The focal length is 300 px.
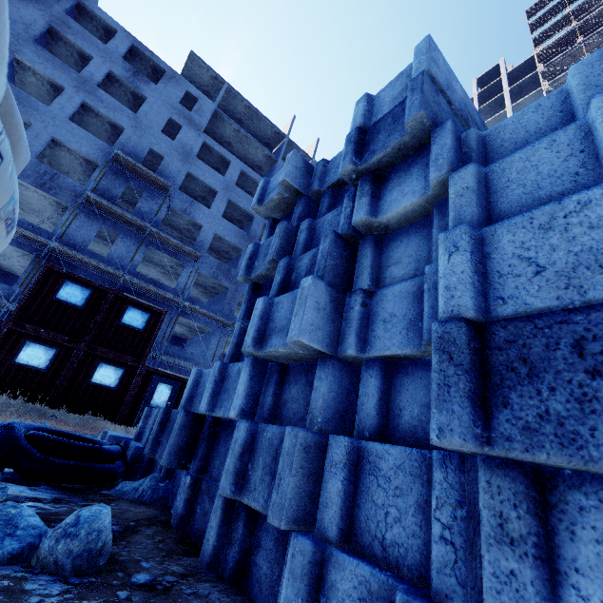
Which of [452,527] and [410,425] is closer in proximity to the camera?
[452,527]

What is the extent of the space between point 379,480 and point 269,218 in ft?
8.21

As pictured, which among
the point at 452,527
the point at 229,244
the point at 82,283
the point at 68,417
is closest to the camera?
the point at 452,527

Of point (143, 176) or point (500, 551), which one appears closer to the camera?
point (500, 551)

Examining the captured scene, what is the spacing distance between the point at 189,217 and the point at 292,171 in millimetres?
25011

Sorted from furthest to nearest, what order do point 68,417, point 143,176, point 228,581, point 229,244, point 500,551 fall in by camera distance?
1. point 229,244
2. point 143,176
3. point 68,417
4. point 228,581
5. point 500,551

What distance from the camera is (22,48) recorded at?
20.3m

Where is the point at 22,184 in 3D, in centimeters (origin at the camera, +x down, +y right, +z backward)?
(-759, -1816, -1985)

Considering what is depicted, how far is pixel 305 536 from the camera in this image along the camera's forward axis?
46.1 inches

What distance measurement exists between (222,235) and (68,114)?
1293cm

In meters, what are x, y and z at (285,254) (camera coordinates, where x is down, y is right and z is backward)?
(-0.37, -0.12, -2.36)

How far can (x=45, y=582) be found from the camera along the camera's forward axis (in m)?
1.16

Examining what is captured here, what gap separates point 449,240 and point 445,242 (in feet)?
0.05

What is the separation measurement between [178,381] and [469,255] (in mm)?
15130

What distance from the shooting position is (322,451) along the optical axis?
1405 mm

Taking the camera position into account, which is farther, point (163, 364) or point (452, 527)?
point (163, 364)

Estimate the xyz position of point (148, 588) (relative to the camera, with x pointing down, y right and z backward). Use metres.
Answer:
(1.20, -0.64, -1.28)

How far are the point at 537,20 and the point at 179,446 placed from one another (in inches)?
2595

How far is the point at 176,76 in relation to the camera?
27414 millimetres

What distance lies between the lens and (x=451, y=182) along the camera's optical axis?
52.6 inches

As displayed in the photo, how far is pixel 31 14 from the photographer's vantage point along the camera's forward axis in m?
21.1

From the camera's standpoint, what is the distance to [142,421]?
3.56 meters

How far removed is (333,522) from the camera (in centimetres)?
116
